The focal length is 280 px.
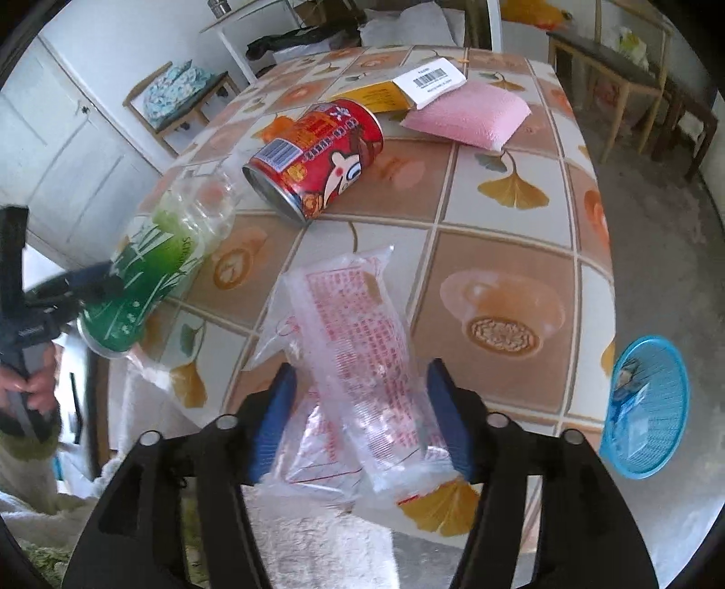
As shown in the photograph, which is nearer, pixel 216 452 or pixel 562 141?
pixel 216 452

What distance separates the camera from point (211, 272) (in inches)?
8.59

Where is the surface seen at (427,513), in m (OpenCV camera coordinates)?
(0.034, 0.108, 0.107)

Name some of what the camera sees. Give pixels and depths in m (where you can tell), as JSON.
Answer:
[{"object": "clear wrapper", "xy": [358, 358]}, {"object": "red can", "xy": [317, 159], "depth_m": 0.167}, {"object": "table", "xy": [512, 254], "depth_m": 0.150}]

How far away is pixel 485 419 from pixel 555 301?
0.323ft

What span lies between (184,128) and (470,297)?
156.1cm

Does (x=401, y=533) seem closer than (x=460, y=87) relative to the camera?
Yes

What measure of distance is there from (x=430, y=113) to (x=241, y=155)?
0.781 feet

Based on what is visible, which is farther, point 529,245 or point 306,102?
point 306,102

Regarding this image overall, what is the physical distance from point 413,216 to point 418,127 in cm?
8.6

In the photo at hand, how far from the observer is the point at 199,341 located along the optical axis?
0.625ft

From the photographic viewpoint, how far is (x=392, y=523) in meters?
0.110

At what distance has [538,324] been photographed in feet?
0.426

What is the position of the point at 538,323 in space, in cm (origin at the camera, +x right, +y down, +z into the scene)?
(9.8, 1.3, 13.0)

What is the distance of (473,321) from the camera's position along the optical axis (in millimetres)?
142

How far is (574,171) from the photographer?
0.529ft

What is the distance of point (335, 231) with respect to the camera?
7.68 inches

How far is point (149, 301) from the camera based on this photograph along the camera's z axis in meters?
0.178
